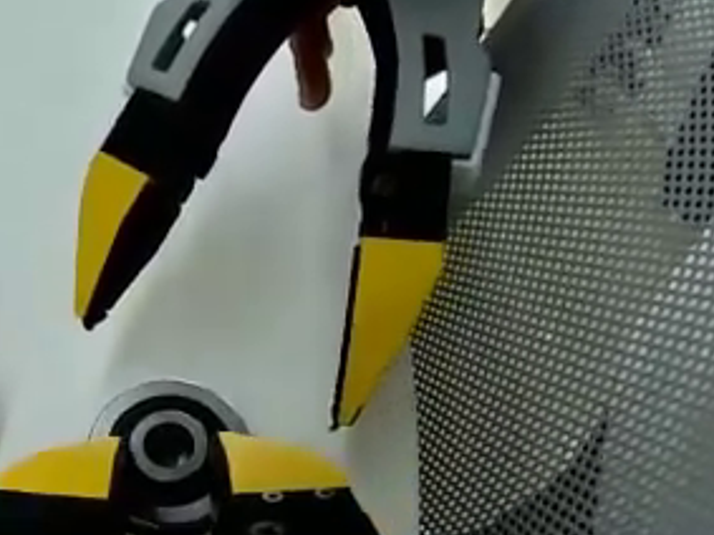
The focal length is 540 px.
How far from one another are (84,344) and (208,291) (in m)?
0.05

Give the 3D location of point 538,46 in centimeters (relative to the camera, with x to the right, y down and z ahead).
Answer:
(8.1, -8.6, 20.2)

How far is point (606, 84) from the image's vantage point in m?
0.18

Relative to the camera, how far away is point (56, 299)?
16.3cm

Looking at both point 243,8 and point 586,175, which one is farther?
point 586,175

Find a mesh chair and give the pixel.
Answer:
(702, 339)

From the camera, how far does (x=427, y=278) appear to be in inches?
5.18

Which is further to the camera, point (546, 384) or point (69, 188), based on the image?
point (69, 188)

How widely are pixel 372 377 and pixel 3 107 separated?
235 millimetres

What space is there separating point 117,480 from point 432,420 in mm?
119

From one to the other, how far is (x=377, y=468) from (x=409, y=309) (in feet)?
0.18

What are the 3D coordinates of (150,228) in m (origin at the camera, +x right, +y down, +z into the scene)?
(-0.061, -0.011, 0.150)

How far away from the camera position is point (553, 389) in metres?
0.17

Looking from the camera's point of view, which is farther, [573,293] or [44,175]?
[44,175]

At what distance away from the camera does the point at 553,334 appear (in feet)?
0.58

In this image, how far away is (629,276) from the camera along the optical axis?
0.526 ft

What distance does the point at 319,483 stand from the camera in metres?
0.10

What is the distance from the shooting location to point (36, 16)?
0.30 m
